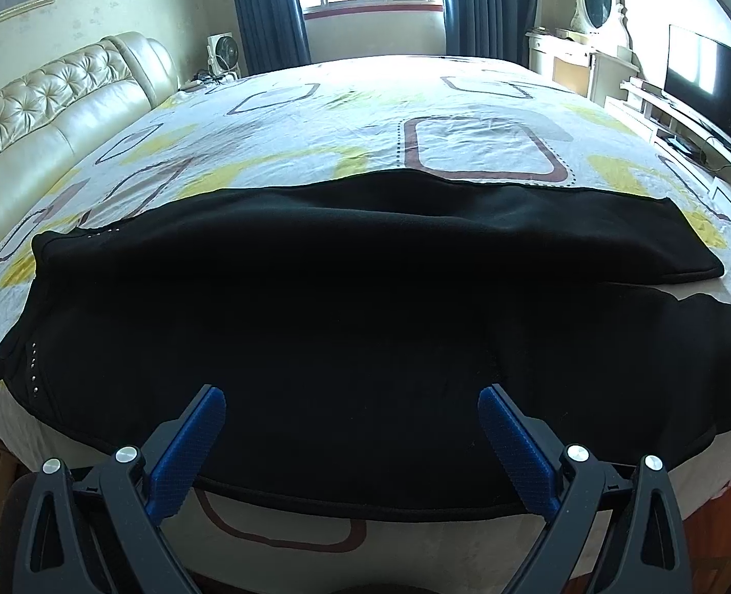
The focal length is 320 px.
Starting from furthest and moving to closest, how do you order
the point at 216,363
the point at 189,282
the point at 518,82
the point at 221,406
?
1. the point at 518,82
2. the point at 189,282
3. the point at 216,363
4. the point at 221,406

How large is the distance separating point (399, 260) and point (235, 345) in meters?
0.120

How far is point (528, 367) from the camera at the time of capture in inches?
6.32

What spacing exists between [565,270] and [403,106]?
47.0 cm

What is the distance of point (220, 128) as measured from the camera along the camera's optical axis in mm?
567

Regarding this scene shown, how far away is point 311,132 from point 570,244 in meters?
0.414

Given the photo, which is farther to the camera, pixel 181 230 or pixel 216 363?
pixel 181 230

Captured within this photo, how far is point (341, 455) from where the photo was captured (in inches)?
5.50

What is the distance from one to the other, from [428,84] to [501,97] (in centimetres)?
19.7

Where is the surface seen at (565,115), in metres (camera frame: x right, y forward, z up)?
(0.450, 0.509, 0.402)

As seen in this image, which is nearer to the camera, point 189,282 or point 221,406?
point 221,406

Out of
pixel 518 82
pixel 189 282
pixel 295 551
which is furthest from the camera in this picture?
pixel 518 82

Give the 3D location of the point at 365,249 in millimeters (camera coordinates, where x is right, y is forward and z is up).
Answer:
(0, 208, 32)

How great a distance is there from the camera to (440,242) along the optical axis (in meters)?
0.201

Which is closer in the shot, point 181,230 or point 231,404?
point 231,404

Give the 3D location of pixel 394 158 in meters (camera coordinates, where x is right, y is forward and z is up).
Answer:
(0.036, 0.351, 0.166)

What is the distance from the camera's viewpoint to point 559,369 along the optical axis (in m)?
0.156

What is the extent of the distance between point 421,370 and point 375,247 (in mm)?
86

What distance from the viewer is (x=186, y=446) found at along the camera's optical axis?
75 millimetres

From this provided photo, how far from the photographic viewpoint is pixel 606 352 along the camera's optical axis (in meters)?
0.157

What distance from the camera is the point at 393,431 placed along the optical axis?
0.146 meters

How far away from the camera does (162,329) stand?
0.198 m

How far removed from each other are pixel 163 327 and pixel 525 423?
23.1cm
